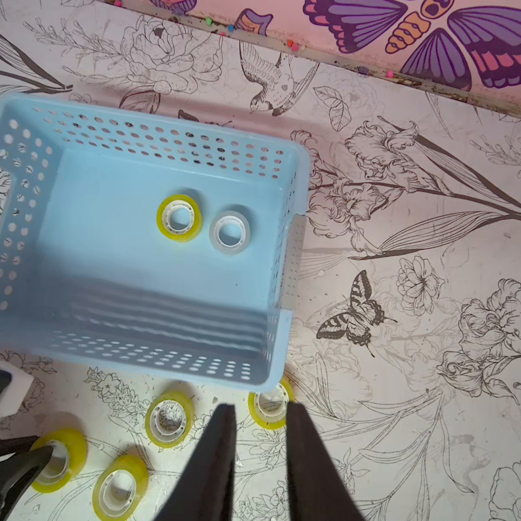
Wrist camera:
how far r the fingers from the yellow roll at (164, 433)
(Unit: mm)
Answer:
249 millimeters.
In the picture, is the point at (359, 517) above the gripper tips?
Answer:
No.
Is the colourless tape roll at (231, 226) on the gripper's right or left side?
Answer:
Left.
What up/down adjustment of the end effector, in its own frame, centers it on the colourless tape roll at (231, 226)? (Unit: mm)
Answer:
Down 37 millimeters.
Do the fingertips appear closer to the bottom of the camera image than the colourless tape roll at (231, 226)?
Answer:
Yes.
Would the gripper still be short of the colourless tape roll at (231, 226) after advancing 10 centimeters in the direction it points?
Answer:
Yes.
